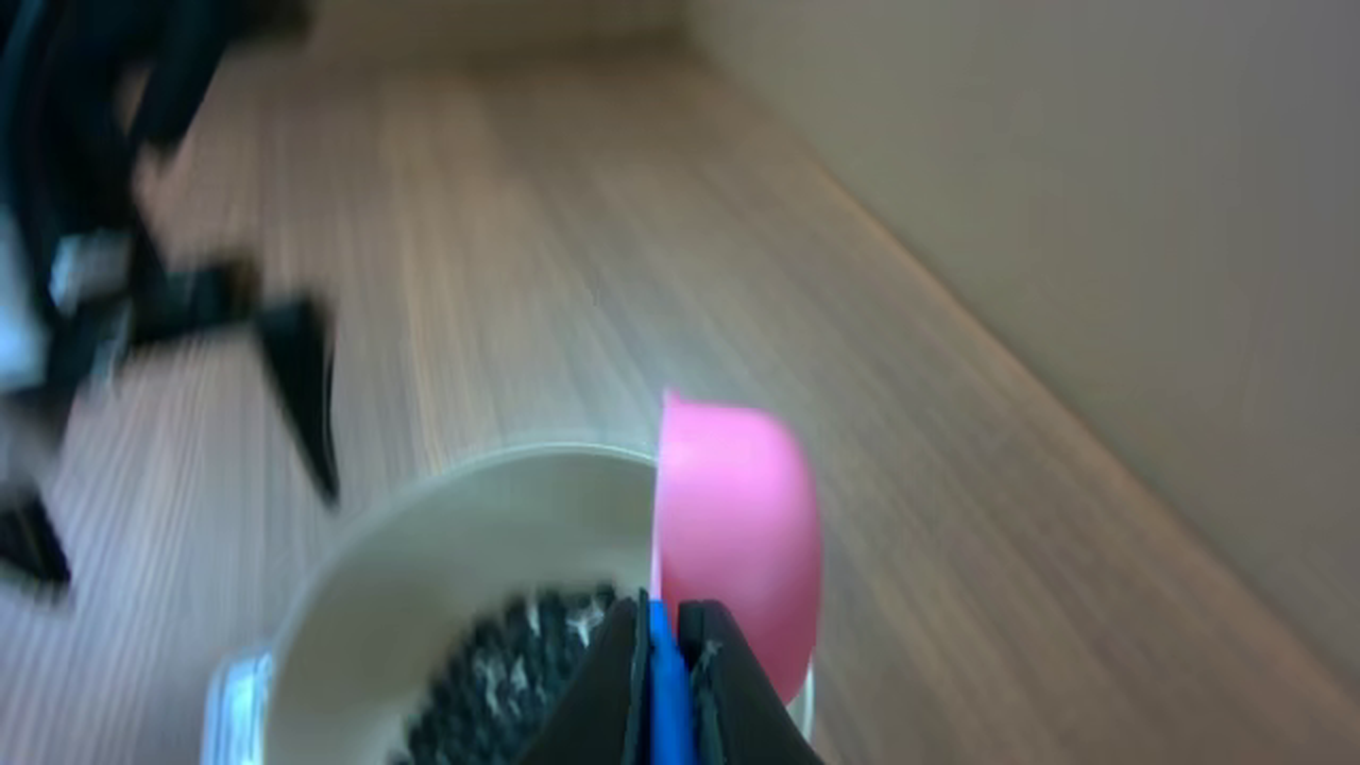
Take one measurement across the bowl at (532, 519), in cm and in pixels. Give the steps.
True span ≈ 14.6 cm
Edge pixels: (267, 712), (645, 456)
Span in pixels = √((645 − 267)² + (712 − 456)²) = 457 px
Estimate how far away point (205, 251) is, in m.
0.528
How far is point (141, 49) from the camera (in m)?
0.188
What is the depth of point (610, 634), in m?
0.080
